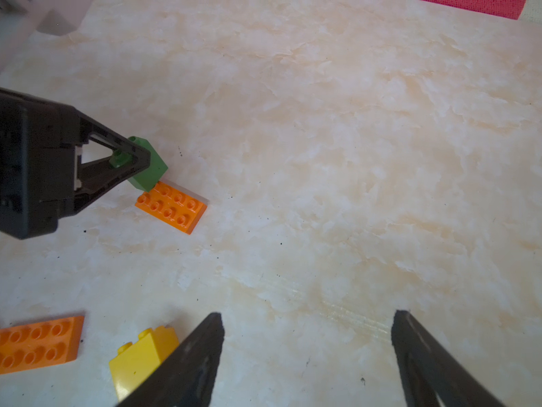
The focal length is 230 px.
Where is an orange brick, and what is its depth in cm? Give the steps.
Position in the image: (179, 209)
Edges: (145, 192), (198, 220)
Apparent size = sqrt((198 - 145)^2 + (220 - 192)^2) = 60 px
Physical size: about 6.3 cm
Distance from the camera = focal length * physical size / apparent size = 230 * 6.3 / 60 = 24.1 cm
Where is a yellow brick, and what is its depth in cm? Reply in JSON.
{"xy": [138, 359], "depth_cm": 16.3}
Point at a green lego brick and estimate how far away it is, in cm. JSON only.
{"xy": [147, 178], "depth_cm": 22.1}
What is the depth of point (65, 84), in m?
0.31
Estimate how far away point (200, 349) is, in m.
0.08
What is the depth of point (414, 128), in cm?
27.6
